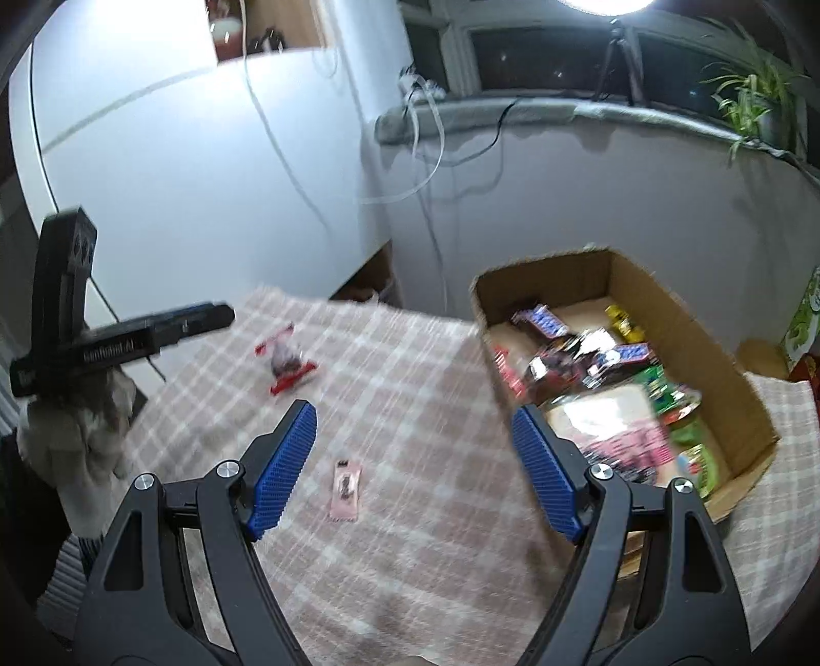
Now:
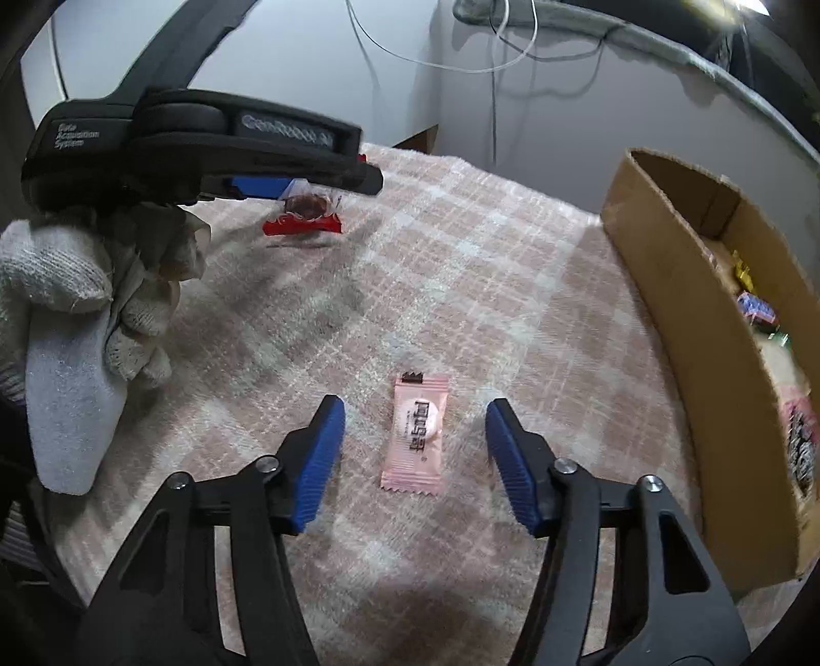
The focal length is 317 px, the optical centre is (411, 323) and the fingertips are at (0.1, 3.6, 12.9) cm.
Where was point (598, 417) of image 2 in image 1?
[452, 474]
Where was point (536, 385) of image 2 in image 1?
[411, 459]
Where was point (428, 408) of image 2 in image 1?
[349, 478]
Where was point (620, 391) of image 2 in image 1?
[471, 456]
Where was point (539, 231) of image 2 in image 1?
[426, 355]
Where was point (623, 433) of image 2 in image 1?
[472, 482]
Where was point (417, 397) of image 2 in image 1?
[345, 472]
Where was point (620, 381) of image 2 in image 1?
[472, 449]
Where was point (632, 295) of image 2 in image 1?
[491, 386]
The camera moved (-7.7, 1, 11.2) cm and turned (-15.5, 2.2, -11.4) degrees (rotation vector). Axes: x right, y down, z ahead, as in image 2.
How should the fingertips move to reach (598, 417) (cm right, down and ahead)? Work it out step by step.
Match in image 1: (452, 474)
Lens distortion: too large to triangulate
Estimated depth: about 11.7 cm
Right of the camera: about 8.2 cm
Down from the camera: about 4.1 cm
From the fingertips = (right, down, depth) - fingertips = (8.2, 4.1, 11.7) - (0.1, 3.6, 12.9) = (8.1, 0.5, -1.2) cm
Between the fingers? no
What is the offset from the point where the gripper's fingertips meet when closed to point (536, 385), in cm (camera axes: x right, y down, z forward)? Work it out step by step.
Match in image 1: (411, 459)
Lens distortion: too large to triangulate
Estimated depth: about 12.8 cm
Right of the camera: about 5.4 cm
Down from the camera: about 2.7 cm
From the fingertips = (right, down, depth) - fingertips = (5.4, 2.7, 12.8) - (0.1, 3.6, 12.9) = (5.3, -0.9, -0.1) cm
Between the fingers? no
